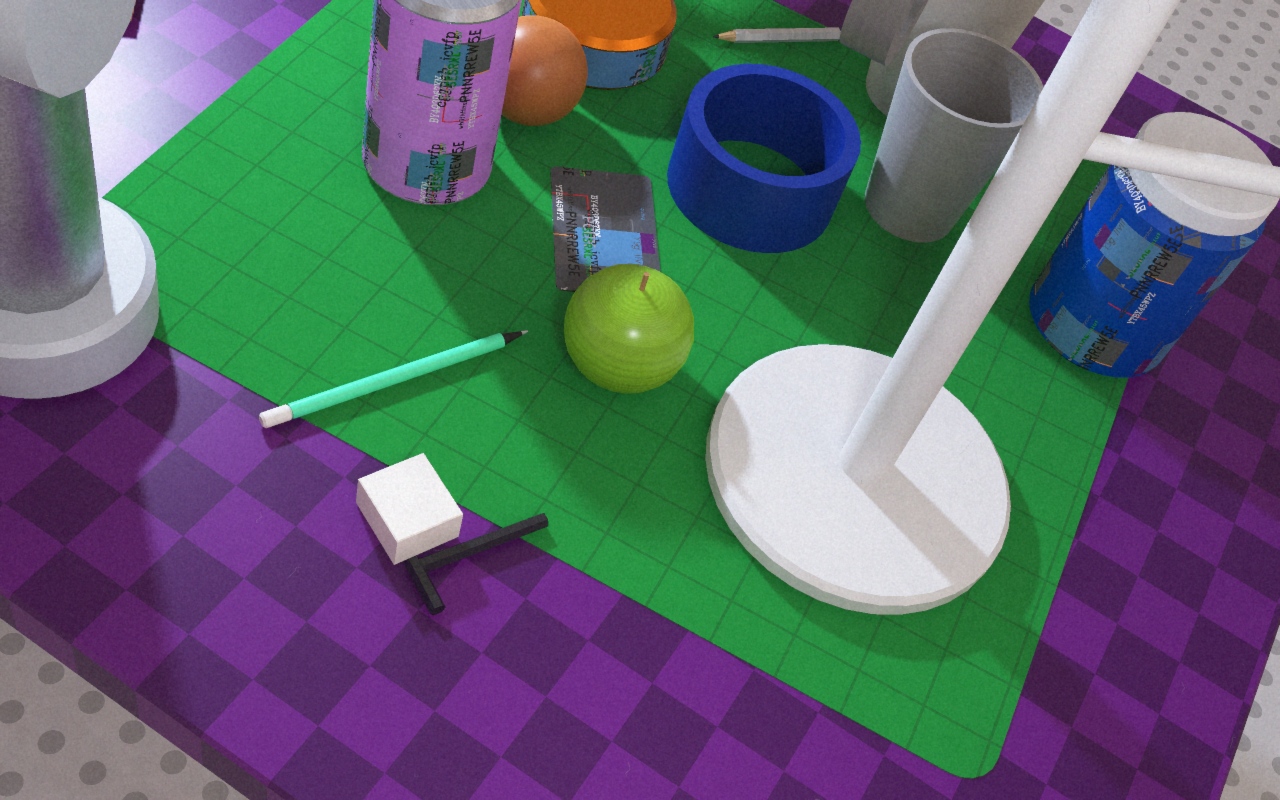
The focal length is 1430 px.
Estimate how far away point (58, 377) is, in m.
0.59
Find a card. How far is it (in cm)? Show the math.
Position in the image: (600, 223)
Endpoints: (553, 229), (655, 224)
Apparent size = sqrt((655 - 553)^2 + (229 - 224)^2) = 102 px
Physical size: about 5.4 cm
Depth = focal length * physical size / apparent size = 1430 * 5.4 / 102 = 75.7 cm
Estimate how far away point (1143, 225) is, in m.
0.67
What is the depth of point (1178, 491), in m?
0.71
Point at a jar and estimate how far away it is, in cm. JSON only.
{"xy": [1147, 254], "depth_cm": 67.8}
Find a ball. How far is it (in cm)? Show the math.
Position in the image: (544, 72)
Endpoints: (539, 125), (557, 21)
Apparent size = sqrt((557 - 539)^2 + (125 - 21)^2) = 106 px
Physical size: about 5.4 cm
Depth = focal length * physical size / apparent size = 1430 * 5.4 / 106 = 72.8 cm
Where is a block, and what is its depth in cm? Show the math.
Position in the image: (408, 508)
Endpoints: (385, 468), (433, 547)
Apparent size = sqrt((433 - 385)^2 + (547 - 468)^2) = 92 px
Physical size: about 3.8 cm
Depth = focal length * physical size / apparent size = 1430 * 3.8 / 92 = 59.1 cm
